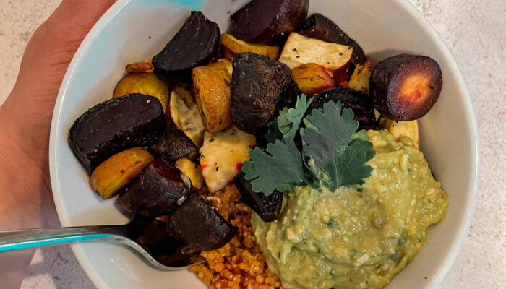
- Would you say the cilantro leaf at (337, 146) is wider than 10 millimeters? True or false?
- true
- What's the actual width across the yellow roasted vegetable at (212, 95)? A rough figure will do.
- 14 millimeters
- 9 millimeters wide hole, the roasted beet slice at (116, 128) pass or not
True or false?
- false
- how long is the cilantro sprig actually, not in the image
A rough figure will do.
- 48 millimeters
